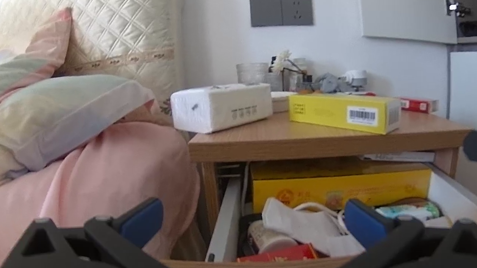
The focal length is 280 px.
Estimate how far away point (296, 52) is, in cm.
74.3
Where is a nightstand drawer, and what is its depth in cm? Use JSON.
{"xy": [458, 203], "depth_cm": 29.1}
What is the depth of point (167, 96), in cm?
63.8
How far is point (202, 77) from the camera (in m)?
0.754
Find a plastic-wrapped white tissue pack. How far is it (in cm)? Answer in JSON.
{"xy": [207, 109], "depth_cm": 35.7}
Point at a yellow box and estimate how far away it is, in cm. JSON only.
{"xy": [363, 113], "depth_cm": 33.0}
